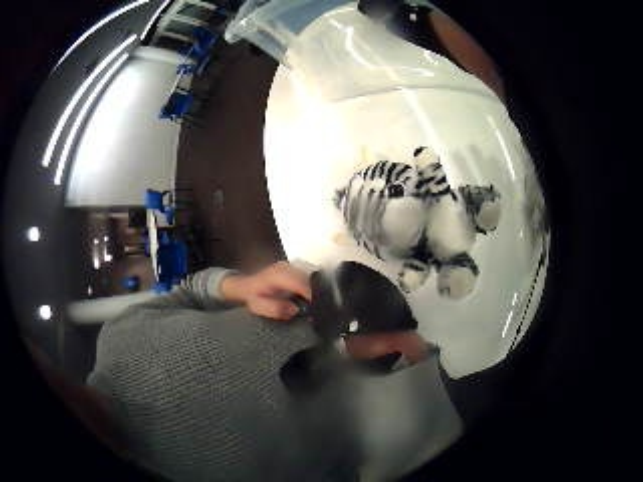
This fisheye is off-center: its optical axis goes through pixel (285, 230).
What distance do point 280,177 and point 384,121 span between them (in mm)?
180

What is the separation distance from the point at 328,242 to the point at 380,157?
0.130m

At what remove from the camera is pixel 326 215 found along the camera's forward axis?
0.696 ft

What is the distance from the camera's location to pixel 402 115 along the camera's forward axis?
0.134m

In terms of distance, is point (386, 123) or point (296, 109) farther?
point (296, 109)

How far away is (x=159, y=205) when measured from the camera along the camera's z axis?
2.101 meters

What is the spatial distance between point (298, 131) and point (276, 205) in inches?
5.21

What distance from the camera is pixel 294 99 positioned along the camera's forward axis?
22.8 centimetres

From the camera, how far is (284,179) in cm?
25.4

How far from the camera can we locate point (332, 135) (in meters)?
0.197

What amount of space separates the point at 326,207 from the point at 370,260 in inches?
3.58

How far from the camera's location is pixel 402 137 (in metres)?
0.141

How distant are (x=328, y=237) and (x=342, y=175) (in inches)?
3.42

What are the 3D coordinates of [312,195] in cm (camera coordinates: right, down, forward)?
(4.0, -5.1, 22.4)

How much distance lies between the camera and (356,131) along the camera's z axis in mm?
176

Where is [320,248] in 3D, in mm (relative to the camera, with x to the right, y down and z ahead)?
(50, 25, 219)

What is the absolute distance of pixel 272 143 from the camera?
0.874 ft

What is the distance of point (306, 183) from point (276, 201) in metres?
0.063

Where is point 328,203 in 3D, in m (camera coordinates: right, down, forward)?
(0.060, -0.037, 0.210)
